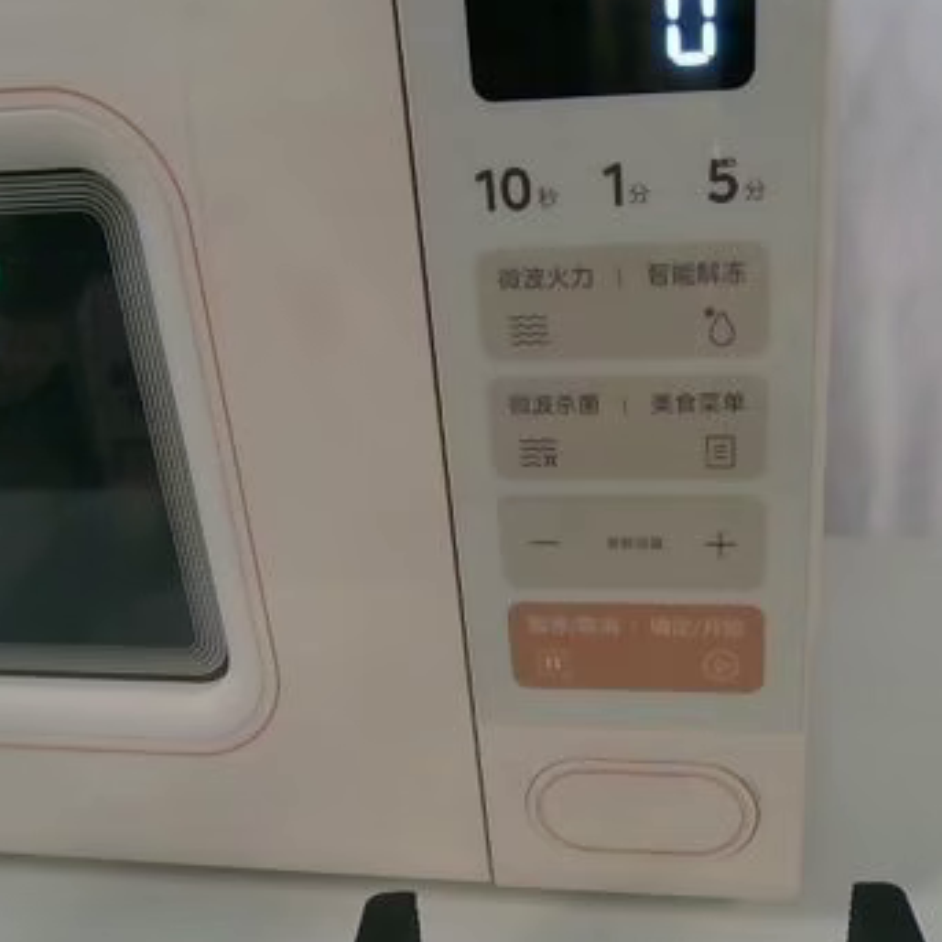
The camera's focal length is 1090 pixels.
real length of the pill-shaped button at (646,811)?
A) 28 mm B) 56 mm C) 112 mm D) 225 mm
B
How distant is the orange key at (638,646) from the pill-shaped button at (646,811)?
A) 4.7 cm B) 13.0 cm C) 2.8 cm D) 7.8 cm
A
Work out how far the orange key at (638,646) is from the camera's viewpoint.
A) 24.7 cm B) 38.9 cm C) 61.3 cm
A
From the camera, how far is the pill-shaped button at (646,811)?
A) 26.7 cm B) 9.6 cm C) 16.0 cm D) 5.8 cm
A
